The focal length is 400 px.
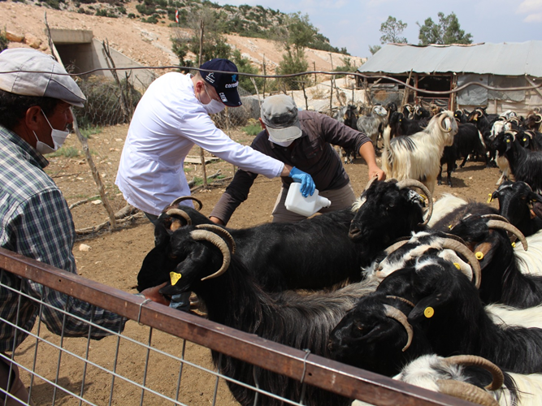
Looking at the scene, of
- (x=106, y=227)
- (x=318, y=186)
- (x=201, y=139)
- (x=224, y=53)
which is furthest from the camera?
(x=224, y=53)

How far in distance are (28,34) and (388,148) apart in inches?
1147

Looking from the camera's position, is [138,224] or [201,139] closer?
[201,139]

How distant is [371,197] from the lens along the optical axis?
138 inches

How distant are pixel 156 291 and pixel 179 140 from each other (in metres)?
1.44

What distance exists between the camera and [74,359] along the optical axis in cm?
376

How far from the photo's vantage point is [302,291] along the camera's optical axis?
3698 mm

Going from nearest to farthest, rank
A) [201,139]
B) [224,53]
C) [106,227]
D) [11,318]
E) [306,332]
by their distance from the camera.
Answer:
[11,318], [306,332], [201,139], [106,227], [224,53]

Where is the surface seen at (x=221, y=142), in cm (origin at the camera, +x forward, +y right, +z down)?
(319, -39, -48)

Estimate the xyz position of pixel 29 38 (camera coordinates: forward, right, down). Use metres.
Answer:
(27.14, -16.11, -10.99)

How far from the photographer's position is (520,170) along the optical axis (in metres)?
8.15

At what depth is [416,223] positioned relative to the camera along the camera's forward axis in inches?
141

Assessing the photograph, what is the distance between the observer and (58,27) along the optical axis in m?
31.9

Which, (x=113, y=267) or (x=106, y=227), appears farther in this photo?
(x=106, y=227)

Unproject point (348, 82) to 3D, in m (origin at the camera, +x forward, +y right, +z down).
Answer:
(28.93, 5.56, -8.68)

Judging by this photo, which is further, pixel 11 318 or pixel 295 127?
pixel 295 127

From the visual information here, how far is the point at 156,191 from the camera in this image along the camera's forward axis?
3582mm

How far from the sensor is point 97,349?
3833 millimetres

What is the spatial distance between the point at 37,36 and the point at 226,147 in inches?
1248

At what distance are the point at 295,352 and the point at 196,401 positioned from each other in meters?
2.48

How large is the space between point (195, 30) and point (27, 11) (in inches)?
577

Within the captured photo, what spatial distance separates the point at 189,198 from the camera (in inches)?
128

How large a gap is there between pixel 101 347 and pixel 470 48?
26746 millimetres
